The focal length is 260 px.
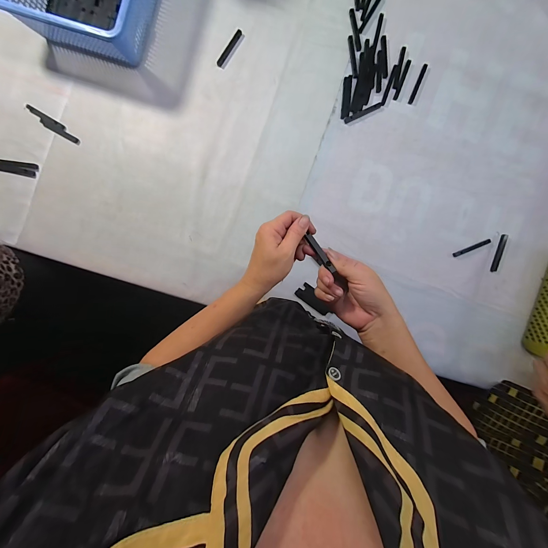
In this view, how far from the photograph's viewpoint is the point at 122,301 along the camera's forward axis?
789 mm

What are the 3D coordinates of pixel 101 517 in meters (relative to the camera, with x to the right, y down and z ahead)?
(-0.100, 0.141, 0.150)

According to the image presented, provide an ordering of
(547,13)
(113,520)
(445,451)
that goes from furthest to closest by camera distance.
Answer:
1. (547,13)
2. (445,451)
3. (113,520)

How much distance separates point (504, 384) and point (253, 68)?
79.5 centimetres

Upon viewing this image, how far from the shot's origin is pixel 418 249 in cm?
51.7

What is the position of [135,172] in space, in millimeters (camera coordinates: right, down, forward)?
(-270, -198, 508)

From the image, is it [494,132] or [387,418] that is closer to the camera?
[387,418]

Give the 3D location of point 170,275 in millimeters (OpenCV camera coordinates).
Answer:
(-204, 3, 512)

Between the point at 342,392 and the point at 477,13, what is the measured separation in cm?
75.6

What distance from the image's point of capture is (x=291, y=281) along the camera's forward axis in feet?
1.72

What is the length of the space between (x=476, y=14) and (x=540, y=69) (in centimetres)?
16.7

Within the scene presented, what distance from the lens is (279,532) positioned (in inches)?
6.36

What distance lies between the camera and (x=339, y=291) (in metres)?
0.32

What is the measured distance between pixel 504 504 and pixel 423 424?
0.06m

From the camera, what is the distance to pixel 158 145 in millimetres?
511

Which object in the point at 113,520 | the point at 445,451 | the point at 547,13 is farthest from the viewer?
the point at 547,13

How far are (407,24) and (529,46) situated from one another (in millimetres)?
244

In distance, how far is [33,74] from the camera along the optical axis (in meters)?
0.51

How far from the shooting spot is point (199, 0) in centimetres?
50.5

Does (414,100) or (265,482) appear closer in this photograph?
(265,482)

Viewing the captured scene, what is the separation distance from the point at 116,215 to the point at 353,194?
18.59 inches

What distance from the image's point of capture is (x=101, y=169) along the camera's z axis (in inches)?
20.10

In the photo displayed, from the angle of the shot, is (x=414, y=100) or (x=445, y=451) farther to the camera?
(x=414, y=100)
